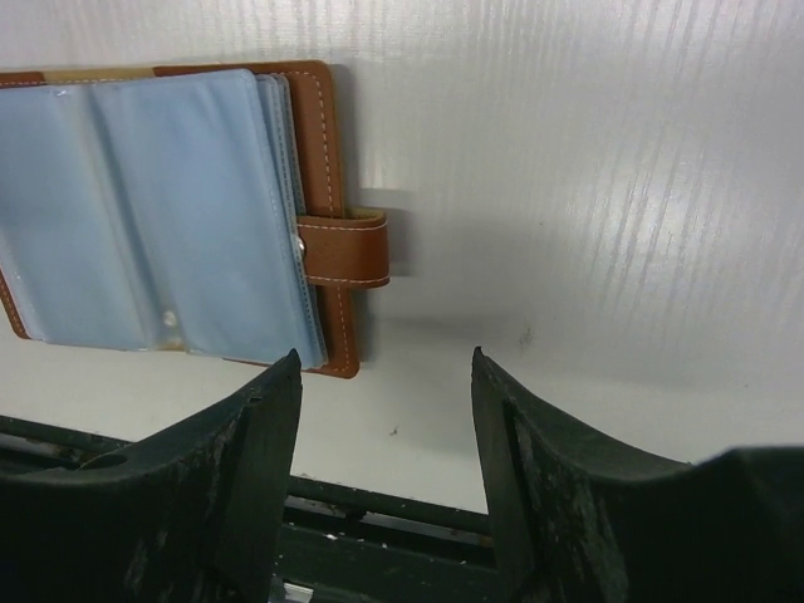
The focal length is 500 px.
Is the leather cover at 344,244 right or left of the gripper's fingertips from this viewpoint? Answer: Left.
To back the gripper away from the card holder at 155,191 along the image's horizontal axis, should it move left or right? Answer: Right.
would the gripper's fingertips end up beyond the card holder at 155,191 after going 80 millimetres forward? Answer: Yes.
